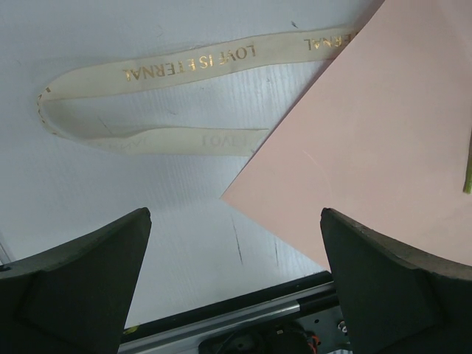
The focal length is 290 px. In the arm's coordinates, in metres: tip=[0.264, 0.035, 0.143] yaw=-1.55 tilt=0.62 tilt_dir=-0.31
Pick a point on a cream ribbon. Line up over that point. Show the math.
Cream ribbon: at (203, 63)
Spot straight below the gripper: (205, 159)
Error right in the picture ≈ 0.001 m
Error up in the picture ≈ 0.083 m
Picture right, in the arm's axes = (cos(yaw), sin(yaw)) = (cos(-1.55), sin(-1.55)) = (0.021, -1.000)
Picture up, in the arm's axes = (-sin(yaw), cos(yaw)) = (1.000, 0.021)
Move = error right × picture right + error up × picture up = 0.001 × (0.021, -1.000) + 0.083 × (1.000, 0.021) = (0.083, 0.001) m
Goal = tip + move = (0.264, 0.035) + (0.083, 0.001) = (0.347, 0.036) m
Distance to move = √(0.083² + 0.001²) = 0.083 m
Already lined up (within 0.02 m)? 0.083 ≥ 0.02, so no
